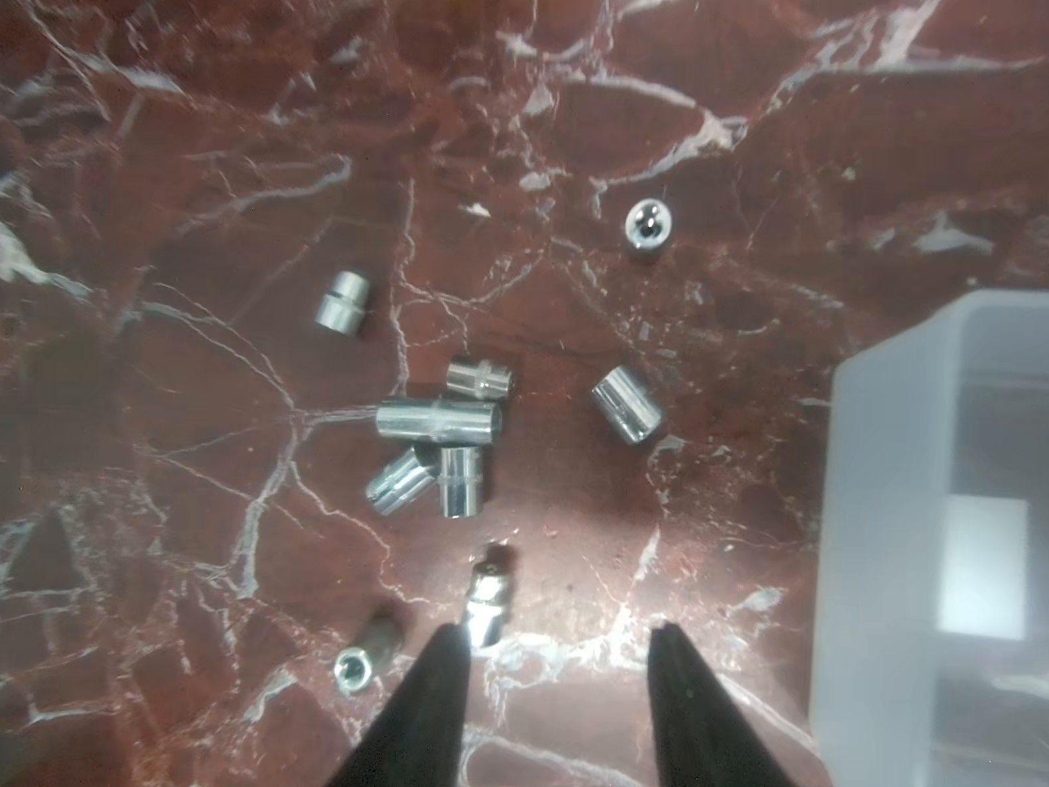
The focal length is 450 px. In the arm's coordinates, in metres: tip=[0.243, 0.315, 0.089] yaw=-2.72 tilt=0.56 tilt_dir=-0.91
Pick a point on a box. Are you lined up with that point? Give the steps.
Box: pixel (881, 482)
Spot straight below the gripper: (588, 543)
Error right in the image ~ 0.085 m
Error up in the image ~ 0.030 m
Image right, in the arm's axes = (cos(yaw), sin(yaw)) = (cos(-2.72), sin(-2.72)) = (-0.912, -0.409)
Image up, in the arm's axes = (-sin(yaw), cos(yaw)) = (0.409, -0.912)
Move = error right * image right + error up * image up = 0.085 * (-0.912, -0.409) + 0.030 * (0.409, -0.912) = (-0.065, -0.062) m
Target = tip + move = (0.243, 0.315) + (-0.065, -0.062) = (0.178, 0.253) m
Distance to move = sqrt((-0.065)**2 + (-0.062)**2) = 0.090 m
Lined up (within 0.02 m)? 0.090 >= 0.02, so no
